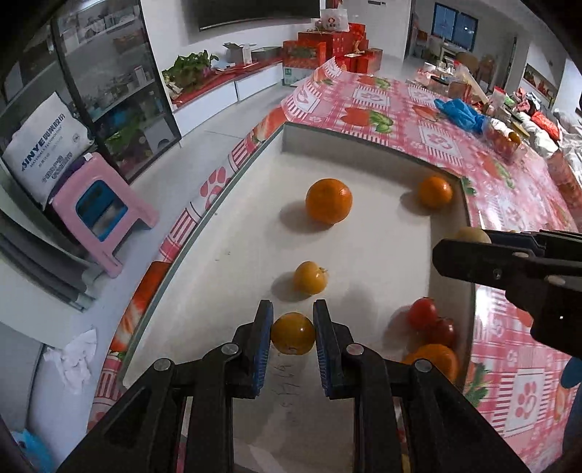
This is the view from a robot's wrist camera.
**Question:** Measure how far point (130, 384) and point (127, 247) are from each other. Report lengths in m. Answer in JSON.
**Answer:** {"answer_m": 1.015}

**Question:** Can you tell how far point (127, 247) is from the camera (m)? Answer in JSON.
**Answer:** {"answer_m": 0.856}

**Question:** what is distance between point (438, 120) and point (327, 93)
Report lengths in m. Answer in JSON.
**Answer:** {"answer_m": 0.234}

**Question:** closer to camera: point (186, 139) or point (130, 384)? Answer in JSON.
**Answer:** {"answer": "point (130, 384)"}

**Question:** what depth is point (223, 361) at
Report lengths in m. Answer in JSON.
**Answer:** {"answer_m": 0.070}

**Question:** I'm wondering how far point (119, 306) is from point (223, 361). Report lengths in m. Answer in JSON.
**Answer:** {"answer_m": 0.988}

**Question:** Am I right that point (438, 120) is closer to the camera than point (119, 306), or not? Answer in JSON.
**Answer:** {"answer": true}

